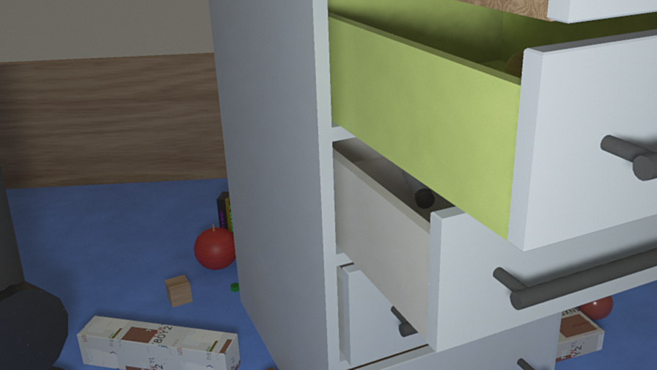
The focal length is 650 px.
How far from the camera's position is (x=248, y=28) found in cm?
59.5

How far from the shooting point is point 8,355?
0.58 metres

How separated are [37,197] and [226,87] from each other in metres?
0.67

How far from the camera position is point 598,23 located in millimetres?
522

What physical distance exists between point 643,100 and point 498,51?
351 millimetres

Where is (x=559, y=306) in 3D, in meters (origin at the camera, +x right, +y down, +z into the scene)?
(0.158, 0.083, 0.443)

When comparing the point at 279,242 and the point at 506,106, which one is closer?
the point at 506,106

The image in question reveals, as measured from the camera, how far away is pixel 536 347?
660 mm

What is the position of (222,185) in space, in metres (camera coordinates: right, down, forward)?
(-0.201, 0.001, 1.234)

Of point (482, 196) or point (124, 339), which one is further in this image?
point (124, 339)

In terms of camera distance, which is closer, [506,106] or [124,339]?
[506,106]

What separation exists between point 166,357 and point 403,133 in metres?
0.46

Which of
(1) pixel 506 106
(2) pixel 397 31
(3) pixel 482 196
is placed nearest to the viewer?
(1) pixel 506 106

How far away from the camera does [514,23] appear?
2.021 ft

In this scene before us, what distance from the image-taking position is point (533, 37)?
59.5 cm

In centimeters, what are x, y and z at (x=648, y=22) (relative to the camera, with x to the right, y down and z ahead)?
(23.6, -12.0, 47.9)

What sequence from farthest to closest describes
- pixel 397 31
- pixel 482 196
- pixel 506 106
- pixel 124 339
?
pixel 124 339, pixel 397 31, pixel 482 196, pixel 506 106

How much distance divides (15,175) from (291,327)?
864 mm

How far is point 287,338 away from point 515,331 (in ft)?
0.77

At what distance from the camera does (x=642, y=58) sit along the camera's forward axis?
29.3cm

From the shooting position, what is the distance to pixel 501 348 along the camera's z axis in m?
0.64

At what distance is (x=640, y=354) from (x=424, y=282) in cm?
47.3

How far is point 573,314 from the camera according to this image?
780mm
